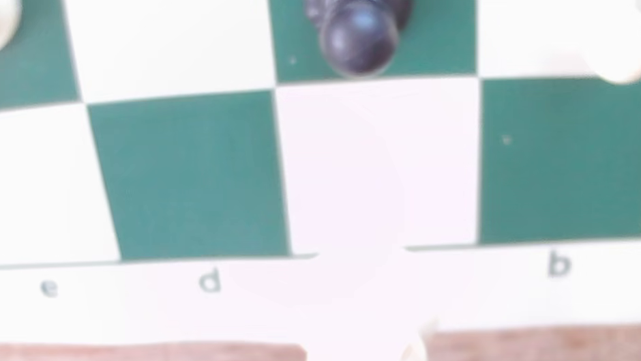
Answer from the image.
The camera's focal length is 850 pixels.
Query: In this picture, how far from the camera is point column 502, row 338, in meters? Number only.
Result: 0.179
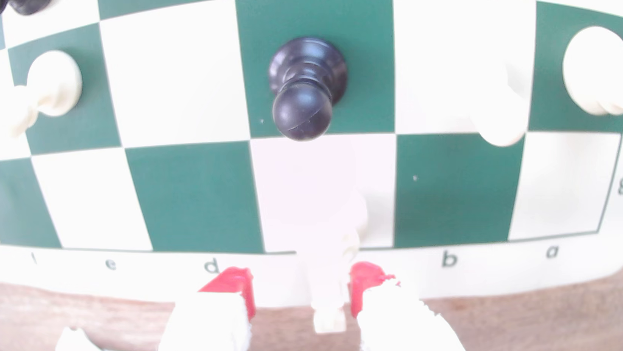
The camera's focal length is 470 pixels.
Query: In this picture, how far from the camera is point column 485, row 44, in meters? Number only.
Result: 0.103
